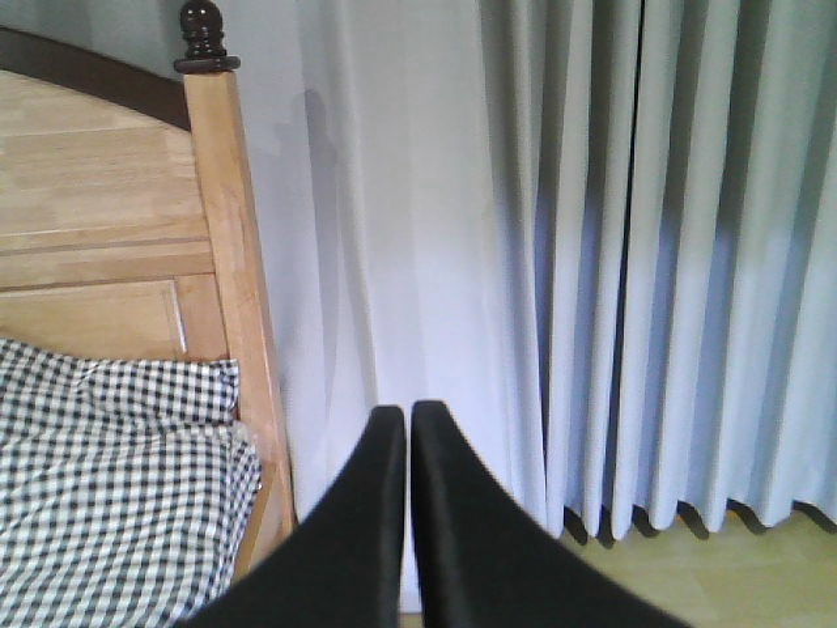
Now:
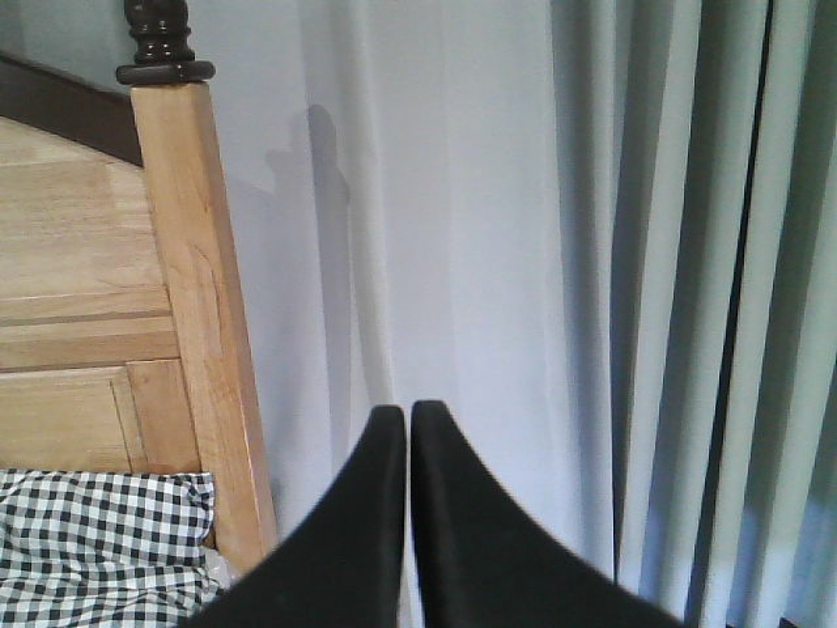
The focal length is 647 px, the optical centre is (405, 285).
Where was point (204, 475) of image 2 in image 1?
[231, 361]
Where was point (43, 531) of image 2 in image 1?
[116, 397]
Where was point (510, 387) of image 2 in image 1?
[458, 297]
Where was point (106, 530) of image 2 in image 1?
[161, 398]
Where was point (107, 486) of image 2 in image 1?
[160, 369]
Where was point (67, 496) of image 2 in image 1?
[131, 375]
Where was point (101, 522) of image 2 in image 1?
[157, 393]
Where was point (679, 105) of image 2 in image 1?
[579, 83]
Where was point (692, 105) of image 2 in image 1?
[589, 83]
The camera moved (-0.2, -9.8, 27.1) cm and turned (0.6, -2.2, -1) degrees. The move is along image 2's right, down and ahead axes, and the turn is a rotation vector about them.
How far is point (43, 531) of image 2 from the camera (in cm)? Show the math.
Match in image 1: (116, 397)
Lens distortion: small
Corrected for the turn = (116, 397) rotated by (-0.6, 2.2, 1) degrees = (143, 397)
Parallax in y = 397 − 531 = -134 px
Pixels from centre = 397 − 285 = 112 px
Depth = (focal length × move down − pixels from centre × move ahead) ÷ parallax = (647 × (-9.8) − 112 × 27.1) ÷ (-134) = (-6340.6 − 3035.2) ÷ (-134) = -9375.8 ÷ (-134) = 70.0 cm
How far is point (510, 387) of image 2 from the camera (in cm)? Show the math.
Match in image 1: (458, 297)
Lens distortion: small
Corrected for the turn = (458, 297) rotated by (-0.6, 2.2, 1) degrees = (483, 305)
Parallax in y = 305 − 387 = -82 px
Pixels from centre = 305 − 285 = 20 px
Depth = (focal length × move down − pixels from centre × move ahead) ÷ parallax = (647 × (-9.8) − 20 × 27.1) ÷ (-82) = (-6340.6 − 542) ÷ (-82) = -6882.6 ÷ (-82) = 83.9 cm
